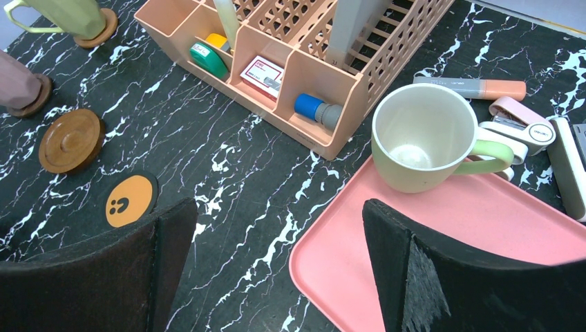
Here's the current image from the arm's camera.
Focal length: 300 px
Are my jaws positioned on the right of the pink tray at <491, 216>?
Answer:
nope
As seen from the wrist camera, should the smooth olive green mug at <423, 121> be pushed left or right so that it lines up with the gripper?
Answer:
left
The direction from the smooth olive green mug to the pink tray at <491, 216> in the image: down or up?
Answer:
down
